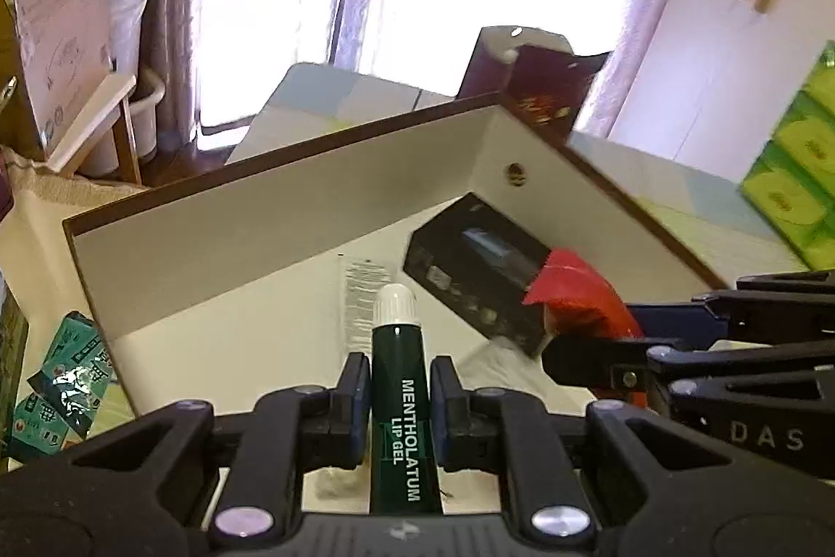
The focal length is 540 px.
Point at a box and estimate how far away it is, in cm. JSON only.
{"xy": [470, 254], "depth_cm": 39.4}
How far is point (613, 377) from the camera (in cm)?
17.0
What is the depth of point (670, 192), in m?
0.602
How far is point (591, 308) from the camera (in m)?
0.179
